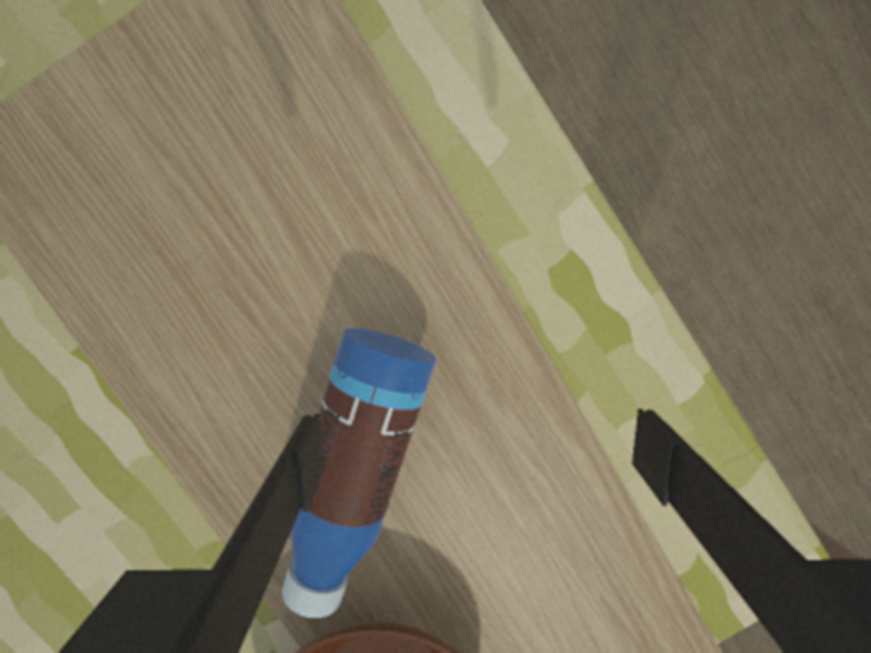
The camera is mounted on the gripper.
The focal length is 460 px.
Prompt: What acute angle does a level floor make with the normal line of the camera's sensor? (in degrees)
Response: 82 degrees

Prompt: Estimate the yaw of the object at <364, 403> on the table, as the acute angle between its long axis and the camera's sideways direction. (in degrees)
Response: 72 degrees

